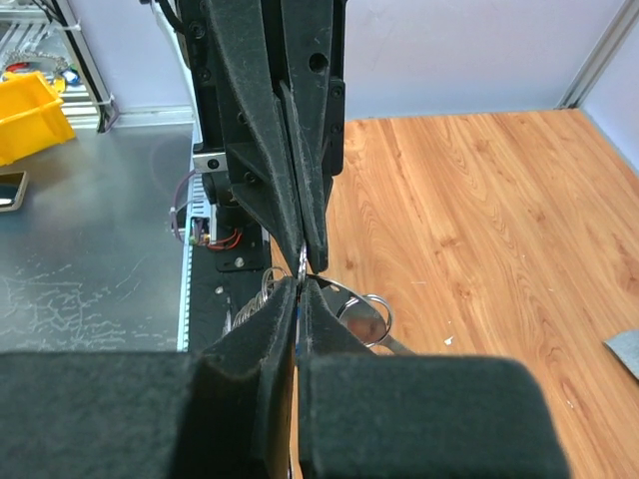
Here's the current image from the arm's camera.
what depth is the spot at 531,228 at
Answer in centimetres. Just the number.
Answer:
64.7
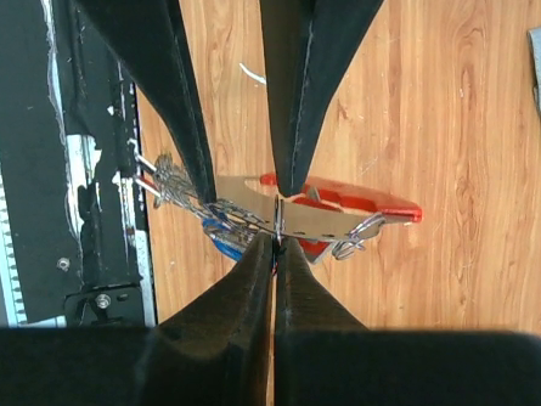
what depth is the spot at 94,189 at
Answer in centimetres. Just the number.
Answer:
44.5
